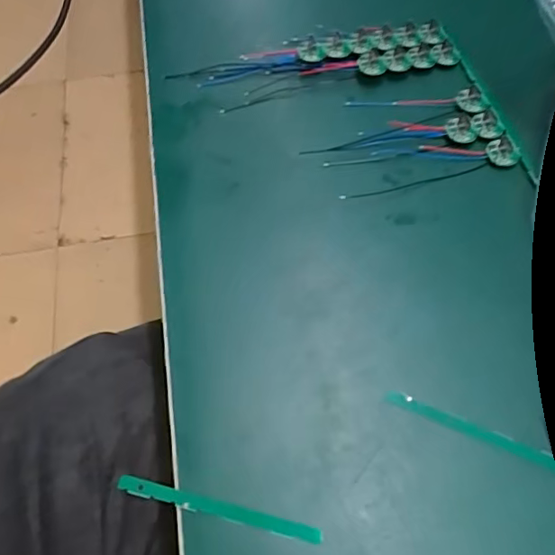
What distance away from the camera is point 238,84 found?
294 millimetres

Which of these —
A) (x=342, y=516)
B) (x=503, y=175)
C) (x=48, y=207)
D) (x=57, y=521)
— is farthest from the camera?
(x=48, y=207)

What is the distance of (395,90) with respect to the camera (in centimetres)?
28.9

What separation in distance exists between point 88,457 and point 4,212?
1.211 metres

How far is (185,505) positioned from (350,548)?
0.059 metres

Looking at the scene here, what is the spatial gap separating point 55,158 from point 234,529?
1.377 m

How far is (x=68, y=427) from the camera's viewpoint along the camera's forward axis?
353mm

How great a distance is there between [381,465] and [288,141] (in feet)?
0.521

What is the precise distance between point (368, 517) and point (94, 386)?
24.4 centimetres

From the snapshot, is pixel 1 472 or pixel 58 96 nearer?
pixel 1 472

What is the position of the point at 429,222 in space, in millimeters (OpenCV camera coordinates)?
(69, -25, 247)

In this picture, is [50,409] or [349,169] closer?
[349,169]

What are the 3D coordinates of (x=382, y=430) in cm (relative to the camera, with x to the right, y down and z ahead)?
(3.9, 5.7, 20.3)

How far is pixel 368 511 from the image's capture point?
0.190 metres

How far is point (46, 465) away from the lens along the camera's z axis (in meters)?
0.344

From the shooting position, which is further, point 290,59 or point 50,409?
point 50,409

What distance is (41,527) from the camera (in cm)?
33.4

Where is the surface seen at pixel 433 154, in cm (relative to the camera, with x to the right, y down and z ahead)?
(7.7, -6.1, 26.6)

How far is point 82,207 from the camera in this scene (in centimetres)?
138.8

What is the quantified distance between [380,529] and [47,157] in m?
1.407

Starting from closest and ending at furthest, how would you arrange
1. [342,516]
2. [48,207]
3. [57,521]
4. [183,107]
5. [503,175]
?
[342,516], [503,175], [183,107], [57,521], [48,207]

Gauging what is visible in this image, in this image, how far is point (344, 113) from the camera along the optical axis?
0.279 m

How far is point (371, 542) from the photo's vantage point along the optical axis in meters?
0.185
